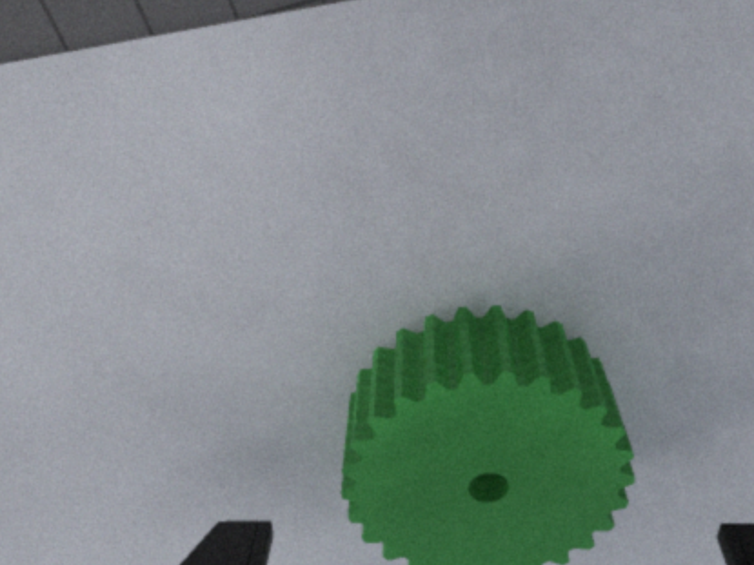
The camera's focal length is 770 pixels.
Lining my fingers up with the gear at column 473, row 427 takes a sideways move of 4 mm left.
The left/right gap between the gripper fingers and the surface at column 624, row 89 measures 20 mm right.
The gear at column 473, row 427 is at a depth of 135 mm.
